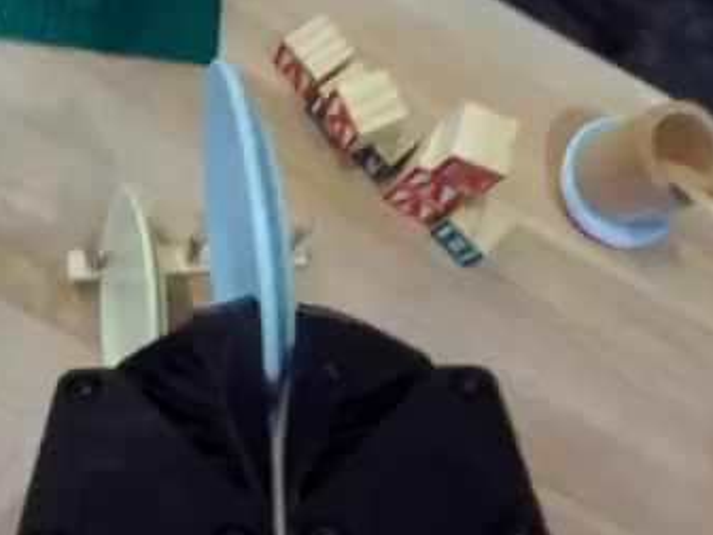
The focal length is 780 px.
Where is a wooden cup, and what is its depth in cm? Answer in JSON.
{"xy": [669, 141], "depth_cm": 43.0}
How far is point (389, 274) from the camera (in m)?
0.443
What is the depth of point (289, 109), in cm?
45.4
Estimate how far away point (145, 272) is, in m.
0.322
